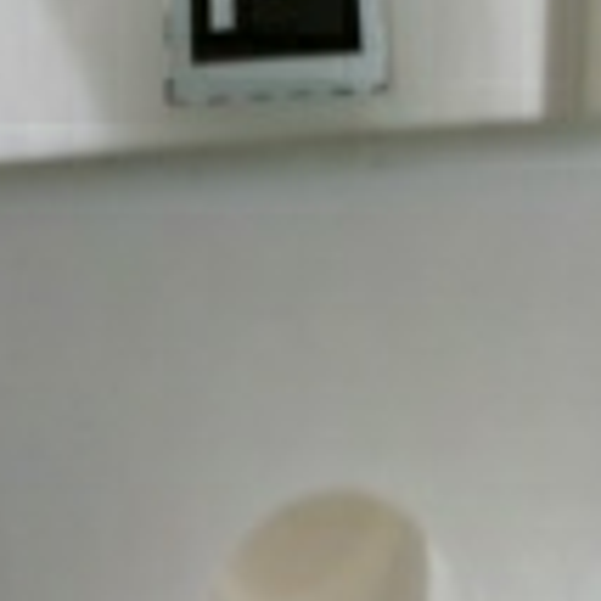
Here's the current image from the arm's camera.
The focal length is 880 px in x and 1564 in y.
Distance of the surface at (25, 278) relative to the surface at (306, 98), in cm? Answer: They're about 5 centimeters apart.
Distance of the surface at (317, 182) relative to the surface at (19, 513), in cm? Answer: They're about 3 centimeters apart.
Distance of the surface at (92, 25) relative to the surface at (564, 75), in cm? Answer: They're about 6 centimeters apart.
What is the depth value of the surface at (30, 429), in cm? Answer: It's roughly 7 centimeters from the lens.
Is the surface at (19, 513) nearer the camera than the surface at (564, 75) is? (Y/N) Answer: Y
